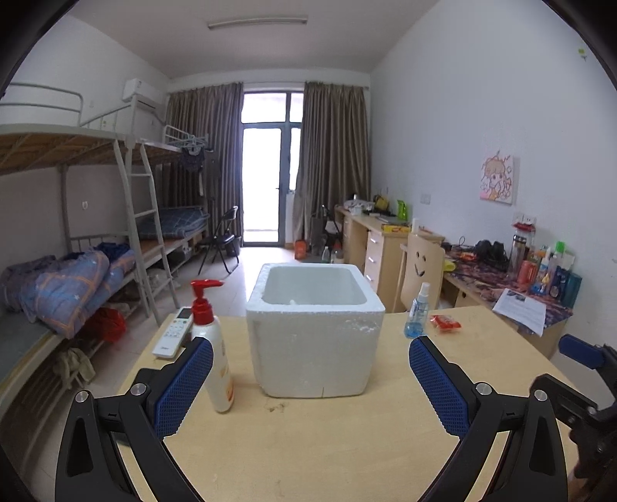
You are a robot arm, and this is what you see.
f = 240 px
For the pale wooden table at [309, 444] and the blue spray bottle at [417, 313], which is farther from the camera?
The blue spray bottle
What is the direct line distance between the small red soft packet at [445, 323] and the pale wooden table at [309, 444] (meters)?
0.427 m
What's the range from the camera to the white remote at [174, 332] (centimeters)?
42.9 cm
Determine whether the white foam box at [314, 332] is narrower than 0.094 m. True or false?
False
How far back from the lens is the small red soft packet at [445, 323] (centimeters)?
50.2 cm
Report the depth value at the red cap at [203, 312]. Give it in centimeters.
25.9 cm
